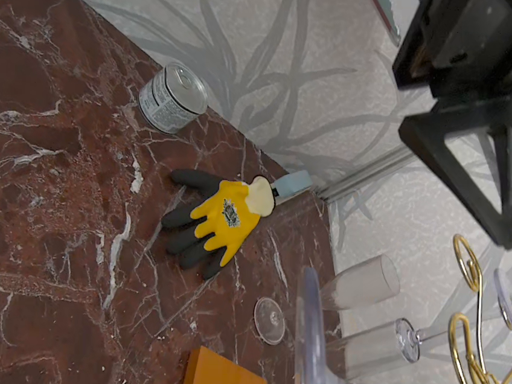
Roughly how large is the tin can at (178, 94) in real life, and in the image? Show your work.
Real size ≈ 9.3 cm
Edges: (150, 122), (197, 76)
Size in pixels = √((197 - 150)² + (122 - 76)²) = 66 px
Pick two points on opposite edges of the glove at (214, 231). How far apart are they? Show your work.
Real size ≈ 14.6 cm
Edges: (210, 277), (221, 177)
Size in pixels = √((221 - 210)² + (277 - 177)²) = 101 px
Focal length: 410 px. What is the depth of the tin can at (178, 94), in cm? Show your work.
Depth = focal length · real size / size in pixels = 410 · 9.3 / 66 = 57.8 cm
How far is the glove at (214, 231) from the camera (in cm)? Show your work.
Depth = focal length · real size / size in pixels = 410 · 14.6 / 101 = 59.3 cm
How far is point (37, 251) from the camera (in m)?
0.390
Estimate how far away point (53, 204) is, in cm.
42.1
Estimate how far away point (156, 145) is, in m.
0.570
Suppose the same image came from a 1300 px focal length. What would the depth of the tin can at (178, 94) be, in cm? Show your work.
Depth = focal length · real size / size in pixels = 1300 · 9.3 / 66 = 183.2 cm
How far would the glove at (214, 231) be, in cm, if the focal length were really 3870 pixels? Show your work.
Depth = focal length · real size / size in pixels = 3870 · 14.6 / 101 = 559.4 cm
